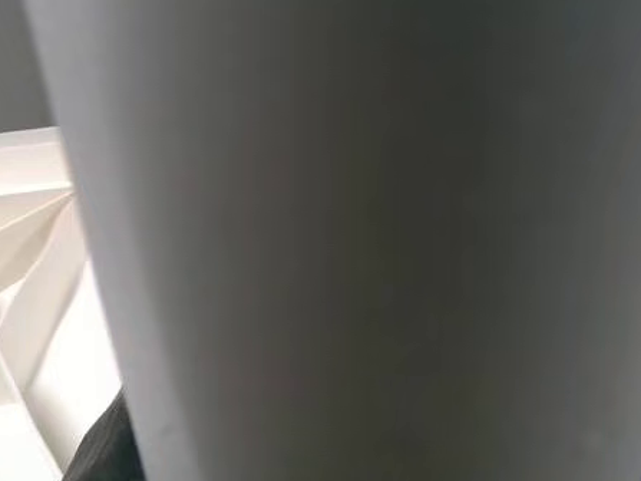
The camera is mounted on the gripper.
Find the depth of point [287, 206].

Approximately 4.3cm.

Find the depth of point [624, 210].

Approximately 4.6cm.

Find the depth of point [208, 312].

Approximately 4.9cm.

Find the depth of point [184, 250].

Approximately 4.5cm.

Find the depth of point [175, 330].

Approximately 5.1cm.

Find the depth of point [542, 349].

Approximately 4.9cm.

